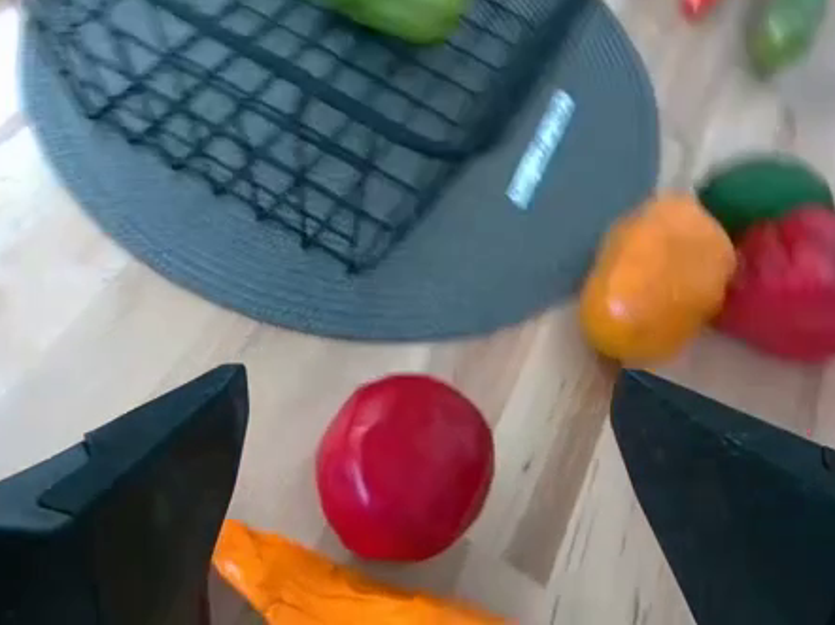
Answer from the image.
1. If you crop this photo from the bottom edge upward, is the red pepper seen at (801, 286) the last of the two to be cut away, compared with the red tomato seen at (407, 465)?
yes
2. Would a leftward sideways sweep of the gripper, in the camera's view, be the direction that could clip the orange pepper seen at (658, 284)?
no
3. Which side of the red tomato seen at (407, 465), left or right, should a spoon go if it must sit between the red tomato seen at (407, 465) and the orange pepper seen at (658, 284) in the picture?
right
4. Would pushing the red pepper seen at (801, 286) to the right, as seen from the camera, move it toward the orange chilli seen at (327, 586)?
no
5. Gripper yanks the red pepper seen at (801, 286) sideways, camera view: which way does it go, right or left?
left
